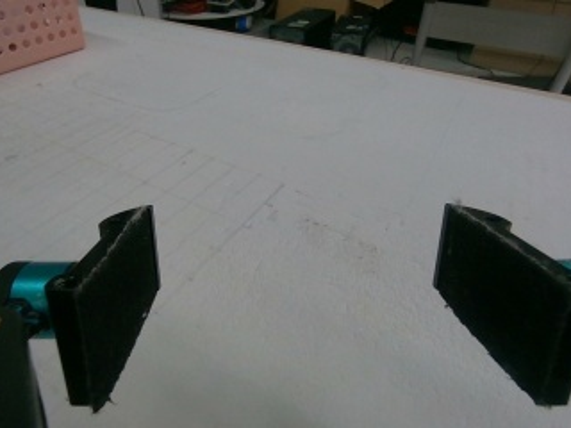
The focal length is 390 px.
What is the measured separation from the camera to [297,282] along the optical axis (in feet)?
0.631

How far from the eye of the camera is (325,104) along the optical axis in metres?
0.354

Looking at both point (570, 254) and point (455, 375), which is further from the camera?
point (570, 254)

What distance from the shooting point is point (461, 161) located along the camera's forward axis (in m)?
0.287

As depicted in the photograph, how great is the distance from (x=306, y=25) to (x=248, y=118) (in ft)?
4.928

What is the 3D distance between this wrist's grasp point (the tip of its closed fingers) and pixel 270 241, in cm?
10.1

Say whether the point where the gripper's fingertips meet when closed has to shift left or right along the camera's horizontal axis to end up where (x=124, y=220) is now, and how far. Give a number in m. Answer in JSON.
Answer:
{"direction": "left", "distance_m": 0.037}

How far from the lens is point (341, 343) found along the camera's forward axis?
0.551 feet

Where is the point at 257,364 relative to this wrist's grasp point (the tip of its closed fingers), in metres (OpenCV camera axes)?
(-0.012, 0.055, 0.045)

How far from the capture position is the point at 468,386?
15.7 centimetres

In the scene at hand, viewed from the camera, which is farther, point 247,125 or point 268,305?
point 247,125

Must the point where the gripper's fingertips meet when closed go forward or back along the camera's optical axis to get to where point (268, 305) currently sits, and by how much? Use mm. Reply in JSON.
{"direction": "forward", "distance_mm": 67}

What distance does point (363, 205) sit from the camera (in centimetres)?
24.2

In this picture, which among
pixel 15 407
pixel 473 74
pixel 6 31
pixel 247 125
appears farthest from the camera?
pixel 473 74

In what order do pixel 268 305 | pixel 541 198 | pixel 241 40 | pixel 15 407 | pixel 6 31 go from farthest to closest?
pixel 241 40 > pixel 6 31 > pixel 541 198 > pixel 268 305 > pixel 15 407

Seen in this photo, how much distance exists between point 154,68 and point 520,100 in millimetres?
367

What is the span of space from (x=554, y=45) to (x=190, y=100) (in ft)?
5.966

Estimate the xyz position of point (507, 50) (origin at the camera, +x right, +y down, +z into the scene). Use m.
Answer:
(1.149, -0.849, 2.093)

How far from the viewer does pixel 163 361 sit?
0.155 meters

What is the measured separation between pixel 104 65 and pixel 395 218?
0.364m

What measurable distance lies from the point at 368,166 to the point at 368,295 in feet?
0.377

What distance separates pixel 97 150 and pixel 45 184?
0.158 feet

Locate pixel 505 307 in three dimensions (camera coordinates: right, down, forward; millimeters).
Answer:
(44, 19, 81)

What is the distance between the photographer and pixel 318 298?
0.185 meters

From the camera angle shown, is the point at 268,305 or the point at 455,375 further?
the point at 268,305

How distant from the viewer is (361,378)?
0.156 meters

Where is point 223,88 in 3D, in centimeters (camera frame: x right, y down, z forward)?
(-6.1, -12.3, 37.6)
